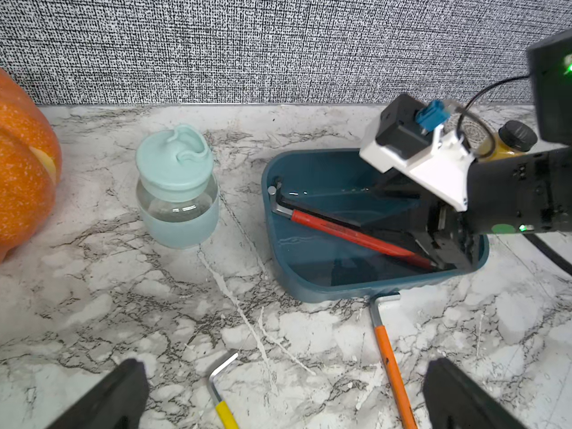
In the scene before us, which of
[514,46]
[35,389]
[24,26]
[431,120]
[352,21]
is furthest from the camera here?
[514,46]

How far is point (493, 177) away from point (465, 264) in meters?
0.079

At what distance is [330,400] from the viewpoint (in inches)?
11.03

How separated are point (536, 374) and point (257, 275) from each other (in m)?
0.311

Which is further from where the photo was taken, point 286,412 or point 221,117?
point 221,117

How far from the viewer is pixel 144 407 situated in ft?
0.324

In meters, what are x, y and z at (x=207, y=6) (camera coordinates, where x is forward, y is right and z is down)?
(0.387, -0.104, -0.260)

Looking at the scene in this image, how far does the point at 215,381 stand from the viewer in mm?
271

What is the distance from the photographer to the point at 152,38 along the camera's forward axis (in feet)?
1.312

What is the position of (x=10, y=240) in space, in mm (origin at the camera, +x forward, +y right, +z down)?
(251, -233, 20)

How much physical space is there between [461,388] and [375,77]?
21.26 inches

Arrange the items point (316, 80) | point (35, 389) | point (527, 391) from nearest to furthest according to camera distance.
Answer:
1. point (35, 389)
2. point (527, 391)
3. point (316, 80)

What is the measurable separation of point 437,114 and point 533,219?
0.319 ft

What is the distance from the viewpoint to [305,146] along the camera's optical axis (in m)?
0.444

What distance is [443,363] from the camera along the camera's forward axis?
9.2 cm

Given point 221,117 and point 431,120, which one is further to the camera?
point 221,117

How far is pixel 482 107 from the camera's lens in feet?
1.974

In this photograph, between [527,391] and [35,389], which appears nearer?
[35,389]

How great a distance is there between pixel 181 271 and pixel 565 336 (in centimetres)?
44.2

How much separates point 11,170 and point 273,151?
283mm

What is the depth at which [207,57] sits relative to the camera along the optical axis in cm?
43.6

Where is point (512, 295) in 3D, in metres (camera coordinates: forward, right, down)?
(0.375, 0.274, 0.090)

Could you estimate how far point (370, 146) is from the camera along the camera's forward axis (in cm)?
21.3
